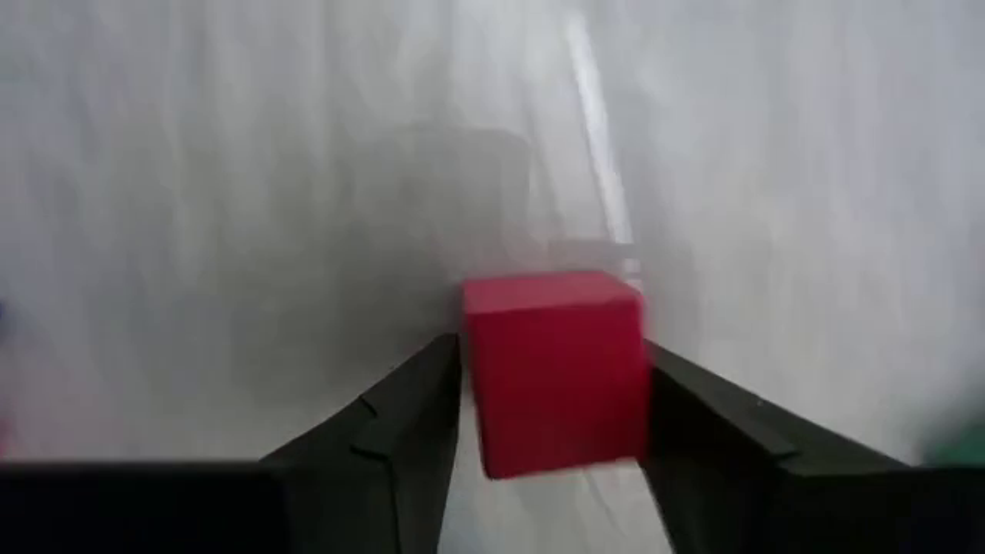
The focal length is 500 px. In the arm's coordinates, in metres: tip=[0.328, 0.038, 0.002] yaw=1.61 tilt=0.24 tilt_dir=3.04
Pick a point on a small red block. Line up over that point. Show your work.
Small red block: at (550, 370)
Going straight down, the gripper lands at: (540, 361)
Gap right in the image ≈ -0.001 m
Gap up in the image ≈ 0.005 m
Image right, in the arm's axes = (cos(yaw), sin(yaw)) = (cos(1.61), sin(1.61)) = (-0.039, 0.999)
Image up, in the arm's axes = (-sin(yaw), cos(yaw)) = (-0.999, -0.039)
Move = gap right × image right + gap up × image up = -0.001 × (-0.039, 0.999) + 0.005 × (-0.999, -0.039) = (-0.005, -0.001) m
Goal = tip + move = (0.328, 0.038) + (-0.005, -0.001) = (0.323, 0.037) m
Length of the move = √((-0.005)² + (-0.001)²) = 0.005 m
Already lined up (within 0.02 m)? 0.005 < 0.02, so yes
